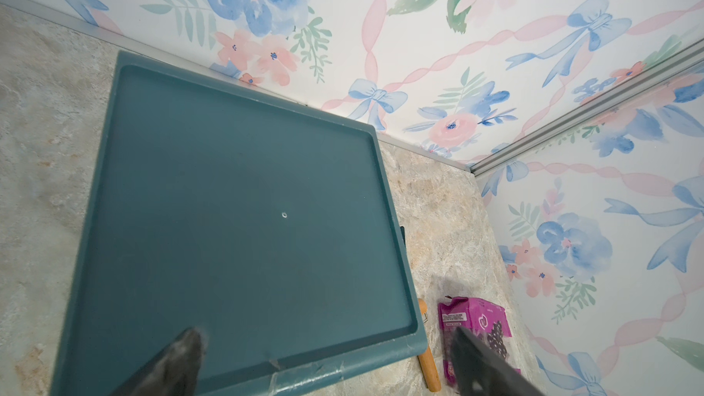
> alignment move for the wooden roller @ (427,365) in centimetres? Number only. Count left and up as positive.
[-16.5, -35.0]
